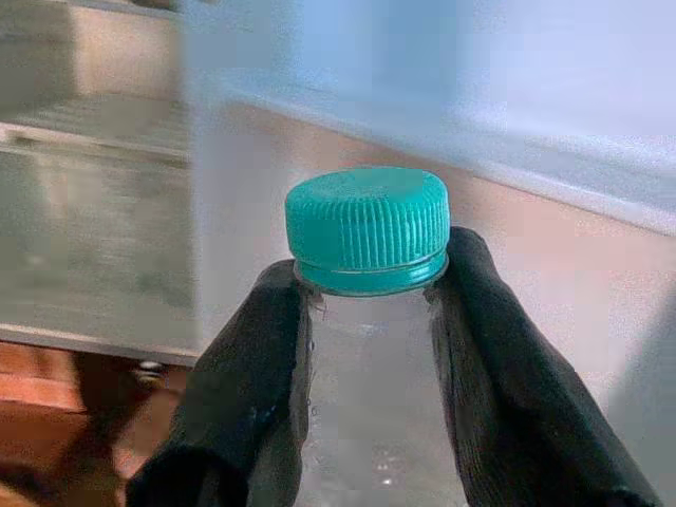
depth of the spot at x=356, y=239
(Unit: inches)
2.6 inches
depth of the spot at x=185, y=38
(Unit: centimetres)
23.0 centimetres
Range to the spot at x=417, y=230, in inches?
2.7 inches
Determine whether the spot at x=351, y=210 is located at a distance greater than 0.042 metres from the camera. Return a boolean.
true
